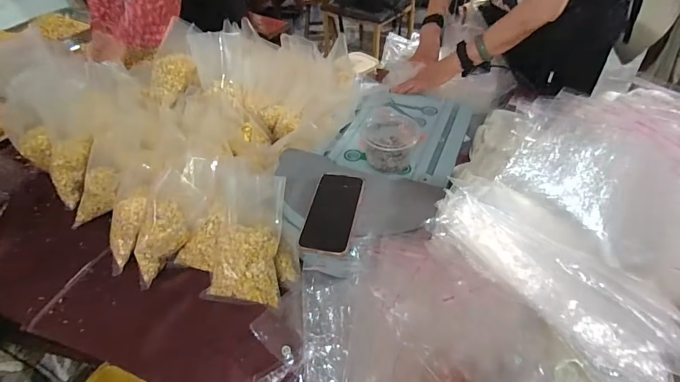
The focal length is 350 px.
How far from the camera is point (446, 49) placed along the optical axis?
39.88 inches

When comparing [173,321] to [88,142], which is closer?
[173,321]

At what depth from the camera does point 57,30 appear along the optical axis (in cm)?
128.9

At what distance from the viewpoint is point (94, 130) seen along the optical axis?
0.713m

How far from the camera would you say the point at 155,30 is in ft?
3.064

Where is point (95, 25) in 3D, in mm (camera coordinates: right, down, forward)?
(-673, -456, 975)

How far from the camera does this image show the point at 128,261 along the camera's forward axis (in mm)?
650

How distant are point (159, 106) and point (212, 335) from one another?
46.1 cm

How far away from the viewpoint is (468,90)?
0.870 meters

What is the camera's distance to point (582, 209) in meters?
0.516

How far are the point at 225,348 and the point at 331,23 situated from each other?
190.6 cm

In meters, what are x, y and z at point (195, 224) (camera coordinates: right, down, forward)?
(-0.247, 0.058, 0.607)

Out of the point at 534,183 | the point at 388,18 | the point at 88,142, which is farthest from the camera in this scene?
the point at 388,18

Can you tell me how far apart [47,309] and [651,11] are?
5.273 ft

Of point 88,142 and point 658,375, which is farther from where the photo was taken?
point 88,142

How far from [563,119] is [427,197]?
9.29 inches

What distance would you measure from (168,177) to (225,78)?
0.287 meters

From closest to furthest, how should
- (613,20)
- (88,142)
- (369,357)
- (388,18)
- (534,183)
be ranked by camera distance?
(369,357) → (534,183) → (88,142) → (613,20) → (388,18)

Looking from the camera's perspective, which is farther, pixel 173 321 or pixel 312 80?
pixel 312 80

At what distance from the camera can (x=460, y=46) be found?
0.834m

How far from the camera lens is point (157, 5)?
90.8 centimetres

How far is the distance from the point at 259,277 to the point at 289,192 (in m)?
0.152

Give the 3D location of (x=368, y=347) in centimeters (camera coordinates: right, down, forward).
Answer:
(3.8, 20.7, 46.8)
